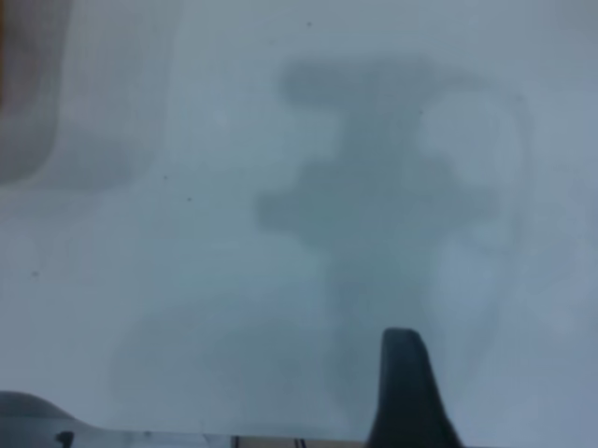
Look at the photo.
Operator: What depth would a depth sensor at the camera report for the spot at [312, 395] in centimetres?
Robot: 40.2 cm
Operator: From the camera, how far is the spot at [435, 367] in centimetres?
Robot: 40.4 cm
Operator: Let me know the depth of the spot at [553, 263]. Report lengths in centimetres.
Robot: 39.4 cm
